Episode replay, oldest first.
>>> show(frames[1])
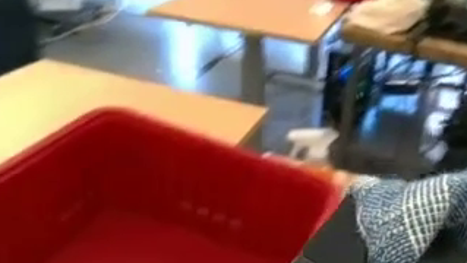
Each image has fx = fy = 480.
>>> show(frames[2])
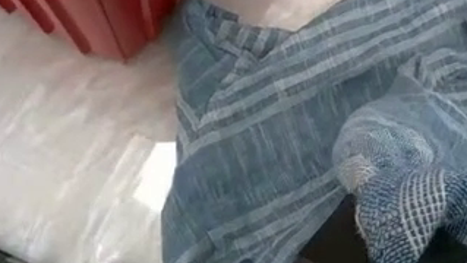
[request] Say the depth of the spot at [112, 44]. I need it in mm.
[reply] 374 millimeters
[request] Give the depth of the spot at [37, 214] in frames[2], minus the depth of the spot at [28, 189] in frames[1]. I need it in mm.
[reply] -339 millimeters
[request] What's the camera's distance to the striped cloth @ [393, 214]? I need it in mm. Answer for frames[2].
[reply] 83 millimeters
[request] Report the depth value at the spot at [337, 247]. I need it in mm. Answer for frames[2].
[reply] 76 millimeters
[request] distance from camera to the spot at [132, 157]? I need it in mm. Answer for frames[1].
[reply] 868 millimeters
